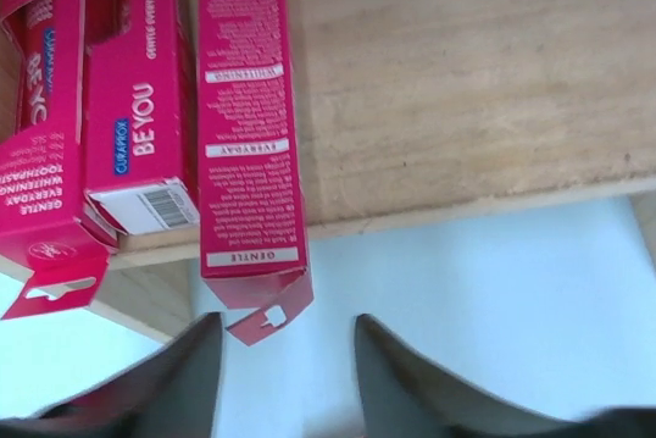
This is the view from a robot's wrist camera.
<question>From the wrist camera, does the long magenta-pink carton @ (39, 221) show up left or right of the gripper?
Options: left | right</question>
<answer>left</answer>
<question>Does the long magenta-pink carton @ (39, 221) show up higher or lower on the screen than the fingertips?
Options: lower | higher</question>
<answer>higher</answer>
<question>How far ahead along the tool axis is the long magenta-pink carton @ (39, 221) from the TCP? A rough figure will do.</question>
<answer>1 inch</answer>
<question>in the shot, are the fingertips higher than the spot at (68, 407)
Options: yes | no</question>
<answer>yes</answer>
